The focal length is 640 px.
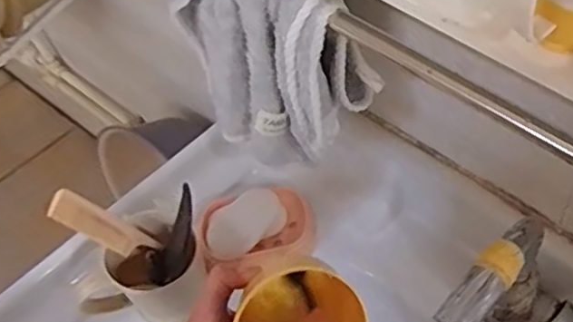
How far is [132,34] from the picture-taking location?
4.708 ft

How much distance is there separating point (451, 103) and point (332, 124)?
0.410 feet

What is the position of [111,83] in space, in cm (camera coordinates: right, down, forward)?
(-38.2, -18.2, 161.4)

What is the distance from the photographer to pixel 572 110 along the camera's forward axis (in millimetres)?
497

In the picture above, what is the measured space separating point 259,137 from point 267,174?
0.185 metres

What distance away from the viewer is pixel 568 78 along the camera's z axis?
1.171 ft

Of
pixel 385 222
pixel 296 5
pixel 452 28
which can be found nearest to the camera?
pixel 452 28

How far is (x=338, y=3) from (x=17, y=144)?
162.1 centimetres

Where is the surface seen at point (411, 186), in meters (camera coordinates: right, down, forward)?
(0.144, 0.029, 0.720)

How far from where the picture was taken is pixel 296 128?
24.73 inches

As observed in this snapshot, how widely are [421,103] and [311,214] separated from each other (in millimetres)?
203

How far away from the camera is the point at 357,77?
2.073 feet

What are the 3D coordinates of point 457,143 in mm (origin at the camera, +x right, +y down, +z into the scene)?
(187, -19, 676)

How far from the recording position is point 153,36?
1396mm

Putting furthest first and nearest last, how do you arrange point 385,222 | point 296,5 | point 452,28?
point 385,222 → point 296,5 → point 452,28

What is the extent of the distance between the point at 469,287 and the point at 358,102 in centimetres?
25.0

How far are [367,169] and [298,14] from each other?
27.3 cm

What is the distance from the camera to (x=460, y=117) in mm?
646

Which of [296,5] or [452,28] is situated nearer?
[452,28]

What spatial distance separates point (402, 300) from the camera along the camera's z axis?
719 mm

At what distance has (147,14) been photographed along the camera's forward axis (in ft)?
4.459

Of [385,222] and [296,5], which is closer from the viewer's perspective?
[296,5]
